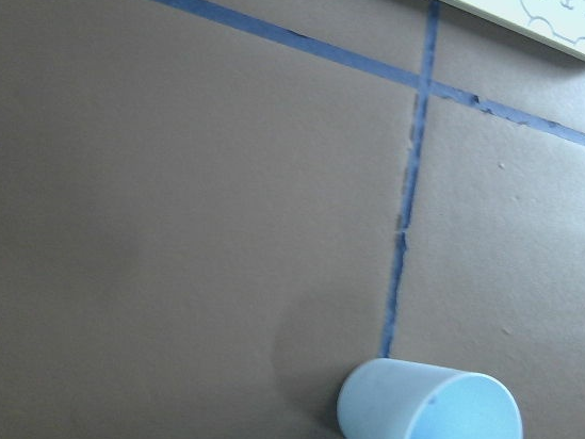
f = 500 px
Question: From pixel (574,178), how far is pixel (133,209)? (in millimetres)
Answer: ~345 millimetres

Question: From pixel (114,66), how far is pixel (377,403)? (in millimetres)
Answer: ~222 millimetres

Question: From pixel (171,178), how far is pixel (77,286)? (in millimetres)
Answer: ~72 millimetres

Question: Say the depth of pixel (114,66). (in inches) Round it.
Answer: ~10 inches

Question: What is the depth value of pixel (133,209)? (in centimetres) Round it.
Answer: ~26 centimetres

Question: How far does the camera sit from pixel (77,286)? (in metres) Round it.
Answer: ~0.25 metres

